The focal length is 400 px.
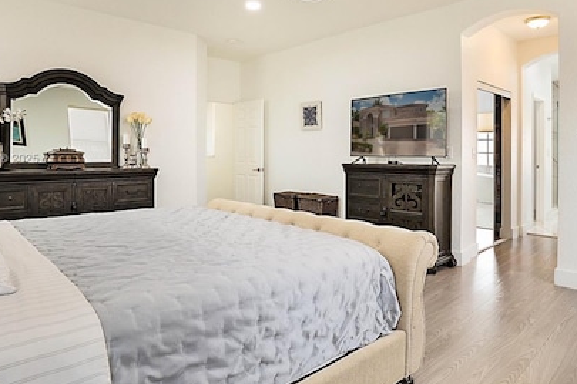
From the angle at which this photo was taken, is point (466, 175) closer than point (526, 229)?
Yes

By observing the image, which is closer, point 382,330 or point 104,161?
point 382,330

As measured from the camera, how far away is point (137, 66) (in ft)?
15.7

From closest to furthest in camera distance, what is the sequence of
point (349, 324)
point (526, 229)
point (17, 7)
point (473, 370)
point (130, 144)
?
1. point (349, 324)
2. point (473, 370)
3. point (17, 7)
4. point (130, 144)
5. point (526, 229)

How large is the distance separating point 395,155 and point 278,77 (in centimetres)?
248

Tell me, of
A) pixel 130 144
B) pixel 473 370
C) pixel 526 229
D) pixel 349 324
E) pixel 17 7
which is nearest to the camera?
pixel 349 324

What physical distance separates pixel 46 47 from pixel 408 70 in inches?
154

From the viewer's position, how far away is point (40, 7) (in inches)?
162

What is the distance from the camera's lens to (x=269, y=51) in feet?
20.1

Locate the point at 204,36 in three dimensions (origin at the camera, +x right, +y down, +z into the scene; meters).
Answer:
(-1.11, -2.09, 5.27)

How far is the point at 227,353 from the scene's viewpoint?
1349 mm

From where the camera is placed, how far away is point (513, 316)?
2.89 metres

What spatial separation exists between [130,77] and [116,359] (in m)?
4.26

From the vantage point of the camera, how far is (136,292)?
1.28 meters

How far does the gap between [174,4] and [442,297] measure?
386cm

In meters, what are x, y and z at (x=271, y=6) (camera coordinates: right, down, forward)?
(-0.18, -2.01, 4.20)

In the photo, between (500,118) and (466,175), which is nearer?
(466,175)

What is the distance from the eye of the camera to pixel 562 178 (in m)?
3.43

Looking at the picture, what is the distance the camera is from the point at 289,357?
1.52 metres

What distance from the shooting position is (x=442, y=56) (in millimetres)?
4162

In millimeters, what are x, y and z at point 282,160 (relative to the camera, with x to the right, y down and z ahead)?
(-70, -509, 6155)

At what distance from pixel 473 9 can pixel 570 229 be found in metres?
2.31

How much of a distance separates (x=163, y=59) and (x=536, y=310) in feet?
15.4
